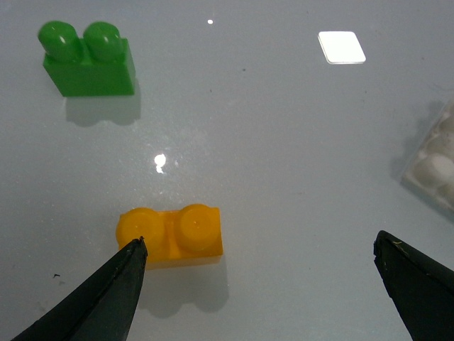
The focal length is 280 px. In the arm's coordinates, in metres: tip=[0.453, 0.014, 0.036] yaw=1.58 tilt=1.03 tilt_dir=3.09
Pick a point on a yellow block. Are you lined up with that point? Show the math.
Yellow block: at (170, 234)
Where the gripper would land, going straight down: (217, 281)
Gap right in the picture ≈ -0.034 m
Gap up in the picture ≈ 0.018 m
Picture right, in the arm's axes = (cos(yaw), sin(yaw)) = (cos(1.58), sin(1.58)) = (-0.009, 1.000)
Picture up, in the arm's axes = (-sin(yaw), cos(yaw)) = (-1.000, -0.009)
Move = gap right · picture right + gap up · picture up = -0.034 · (-0.009, 1.000) + 0.018 · (-1.000, -0.009) = (-0.018, -0.034) m
Goal = tip + move = (0.453, 0.014) + (-0.018, -0.034) = (0.435, -0.020) m
Distance to move = √((-0.018)² + (-0.034)²) = 0.038 m
Lined up (within 0.02 m)? 0.038 ≥ 0.02, so no
